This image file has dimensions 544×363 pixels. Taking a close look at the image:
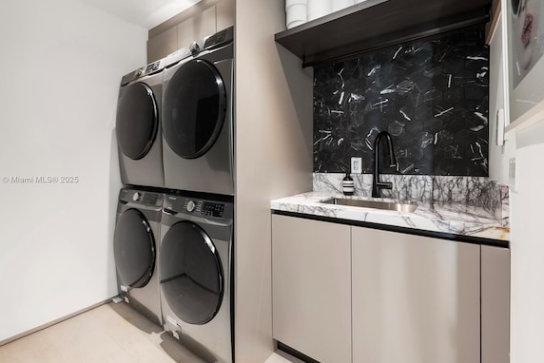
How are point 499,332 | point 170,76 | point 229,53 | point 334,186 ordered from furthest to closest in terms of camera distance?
point 334,186 > point 170,76 > point 229,53 > point 499,332

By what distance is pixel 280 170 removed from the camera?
179 centimetres

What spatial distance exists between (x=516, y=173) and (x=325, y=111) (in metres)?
1.37

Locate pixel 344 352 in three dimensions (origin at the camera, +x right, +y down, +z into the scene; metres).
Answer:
(0.38, 0.89, 1.44)

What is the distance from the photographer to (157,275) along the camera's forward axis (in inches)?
73.8

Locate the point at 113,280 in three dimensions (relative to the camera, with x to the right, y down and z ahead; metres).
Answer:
(-1.39, 0.87, 2.31)

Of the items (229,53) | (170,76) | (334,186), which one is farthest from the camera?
(334,186)

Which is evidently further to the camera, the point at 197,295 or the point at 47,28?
the point at 47,28

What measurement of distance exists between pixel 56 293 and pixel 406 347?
7.70 feet

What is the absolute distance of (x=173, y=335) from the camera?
5.96 ft

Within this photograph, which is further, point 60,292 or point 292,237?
point 60,292

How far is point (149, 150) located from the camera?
1.93 m

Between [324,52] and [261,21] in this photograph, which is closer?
[261,21]

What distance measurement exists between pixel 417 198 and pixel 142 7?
252cm

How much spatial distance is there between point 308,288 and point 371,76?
1.48m

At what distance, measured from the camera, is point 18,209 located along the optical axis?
1798 mm

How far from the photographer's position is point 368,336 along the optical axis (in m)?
1.36

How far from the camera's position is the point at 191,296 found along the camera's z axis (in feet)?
5.15

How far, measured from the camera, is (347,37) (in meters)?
1.75

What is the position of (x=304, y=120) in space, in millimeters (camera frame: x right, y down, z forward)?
(246, -467, 2071)

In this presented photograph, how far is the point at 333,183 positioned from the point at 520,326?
136 centimetres

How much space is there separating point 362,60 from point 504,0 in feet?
3.68

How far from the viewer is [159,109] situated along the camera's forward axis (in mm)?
1824
